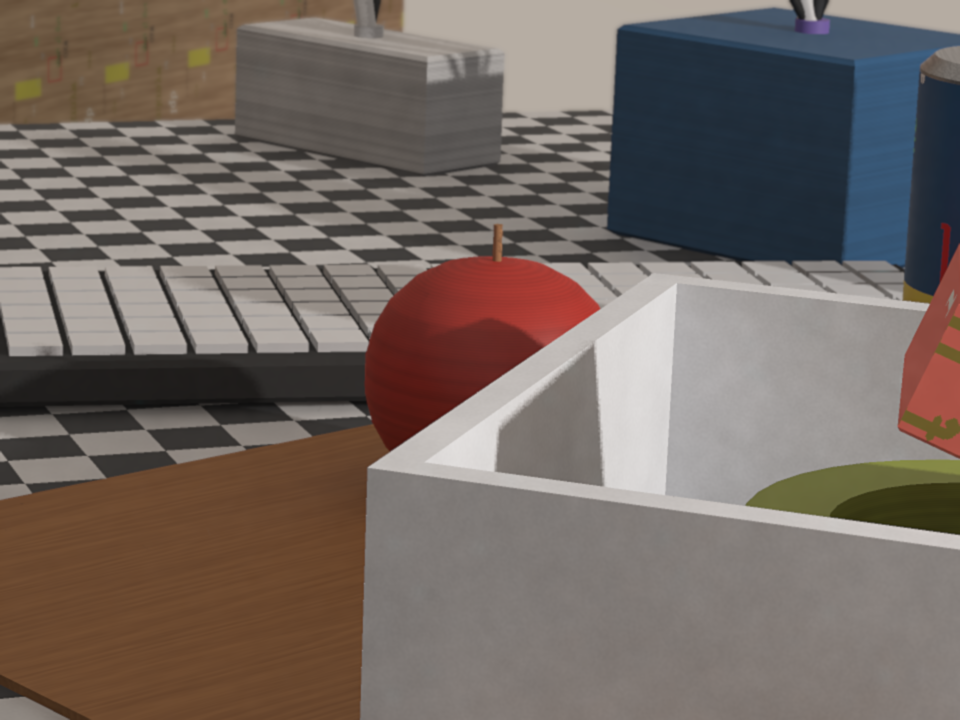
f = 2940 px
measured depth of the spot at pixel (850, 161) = 111 centimeters
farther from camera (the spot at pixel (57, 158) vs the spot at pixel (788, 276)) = The spot at pixel (57, 158)
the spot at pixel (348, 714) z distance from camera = 65 centimeters
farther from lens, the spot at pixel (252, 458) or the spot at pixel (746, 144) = The spot at pixel (746, 144)
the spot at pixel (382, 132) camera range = 131 centimeters
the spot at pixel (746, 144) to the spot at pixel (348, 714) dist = 53 centimeters
